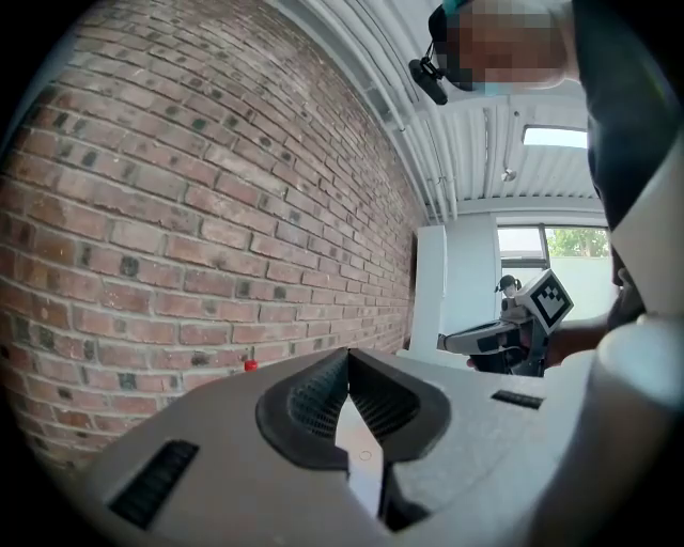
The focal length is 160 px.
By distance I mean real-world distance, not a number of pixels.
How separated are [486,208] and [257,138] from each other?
3215 mm

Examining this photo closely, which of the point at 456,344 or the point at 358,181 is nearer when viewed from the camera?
the point at 456,344

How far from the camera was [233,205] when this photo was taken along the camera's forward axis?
33.3 centimetres

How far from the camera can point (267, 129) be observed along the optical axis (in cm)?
37.1

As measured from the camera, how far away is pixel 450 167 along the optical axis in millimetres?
1320

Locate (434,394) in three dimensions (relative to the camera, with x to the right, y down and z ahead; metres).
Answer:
(0.037, 0.051, 0.052)

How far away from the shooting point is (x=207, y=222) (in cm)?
29.0

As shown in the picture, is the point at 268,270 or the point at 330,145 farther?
the point at 330,145

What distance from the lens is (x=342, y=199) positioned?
26.37 inches

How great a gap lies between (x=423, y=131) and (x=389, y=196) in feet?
2.308

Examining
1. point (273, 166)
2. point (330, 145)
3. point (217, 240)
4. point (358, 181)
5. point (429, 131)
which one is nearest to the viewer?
point (217, 240)

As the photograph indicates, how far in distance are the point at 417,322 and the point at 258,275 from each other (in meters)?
1.398

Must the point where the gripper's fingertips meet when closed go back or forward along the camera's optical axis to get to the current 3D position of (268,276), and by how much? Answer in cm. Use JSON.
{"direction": "forward", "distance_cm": 30.8}

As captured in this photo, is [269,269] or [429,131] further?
[429,131]

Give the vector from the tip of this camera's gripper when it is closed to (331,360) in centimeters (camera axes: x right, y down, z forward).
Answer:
(-1.6, 0.1, -1.9)

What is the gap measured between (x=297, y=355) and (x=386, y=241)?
84.4 cm

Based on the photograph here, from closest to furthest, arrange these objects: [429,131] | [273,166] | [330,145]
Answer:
[273,166] → [330,145] → [429,131]

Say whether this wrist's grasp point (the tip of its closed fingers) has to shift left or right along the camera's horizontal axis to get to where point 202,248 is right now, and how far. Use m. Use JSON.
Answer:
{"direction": "left", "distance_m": 0.317}

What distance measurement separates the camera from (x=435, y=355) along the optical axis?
47.64 inches

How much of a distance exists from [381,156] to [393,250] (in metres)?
0.699

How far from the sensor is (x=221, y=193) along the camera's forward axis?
30.7 cm

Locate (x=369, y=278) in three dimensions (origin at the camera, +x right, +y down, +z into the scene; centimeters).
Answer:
(13.4, 3.8, 86.3)

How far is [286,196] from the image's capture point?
1.484ft

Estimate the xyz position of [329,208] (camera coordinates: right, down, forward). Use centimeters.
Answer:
(-5.8, -24.4, 60.6)

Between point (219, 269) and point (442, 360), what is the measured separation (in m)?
1.609

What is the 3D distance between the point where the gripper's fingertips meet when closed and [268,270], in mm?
379

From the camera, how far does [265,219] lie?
40.5 cm
